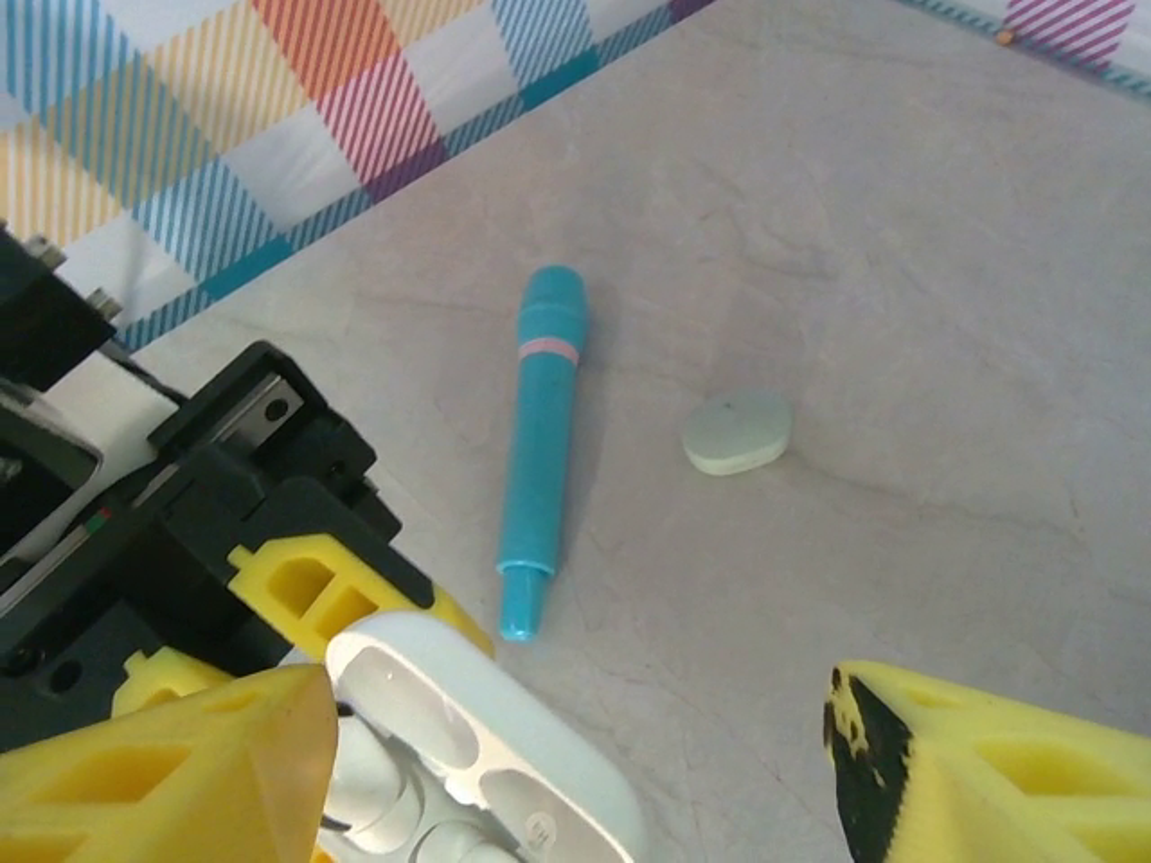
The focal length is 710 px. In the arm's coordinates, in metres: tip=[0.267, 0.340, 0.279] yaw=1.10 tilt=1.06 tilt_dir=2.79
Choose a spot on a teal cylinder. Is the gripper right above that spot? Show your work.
Teal cylinder: pixel (542, 450)
Spot straight below the gripper: (605, 730)
Gap right in the image ≈ -0.069 m
Gap up in the image ≈ 0.194 m
Image right, in the arm's axes = (cos(yaw), sin(yaw)) = (cos(1.10), sin(1.10)) = (0.454, 0.891)
Image up, in the arm's axes = (-sin(yaw), cos(yaw)) = (-0.891, 0.454)
Move = gap right × image right + gap up × image up = -0.069 × (0.454, 0.891) + 0.194 × (-0.891, 0.454) = (-0.204, 0.027) m
Goal = tip + move = (0.267, 0.340) + (-0.204, 0.027) = (0.063, 0.367) m
Distance to move = √((-0.204)² + 0.027²) = 0.206 m
Lined up (within 0.02 m)? 0.206 ≥ 0.02, so no
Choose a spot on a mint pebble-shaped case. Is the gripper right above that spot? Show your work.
Mint pebble-shaped case: pixel (738, 434)
Spot straight below the gripper: (605, 730)
Gap right in the image ≈ 0.039 m
Gap up in the image ≈ 0.188 m
Image right, in the arm's axes = (cos(yaw), sin(yaw)) = (cos(1.10), sin(1.10)) = (0.454, 0.891)
Image up, in the arm's axes = (-sin(yaw), cos(yaw)) = (-0.891, 0.454)
Move = gap right × image right + gap up × image up = 0.039 × (0.454, 0.891) + 0.188 × (-0.891, 0.454) = (-0.150, 0.120) m
Goal = tip + move = (0.267, 0.340) + (-0.150, 0.120) = (0.117, 0.460) m
Distance to move = √((-0.150)² + 0.120²) = 0.192 m
Lined up (within 0.02 m)? 0.192 ≥ 0.02, so no
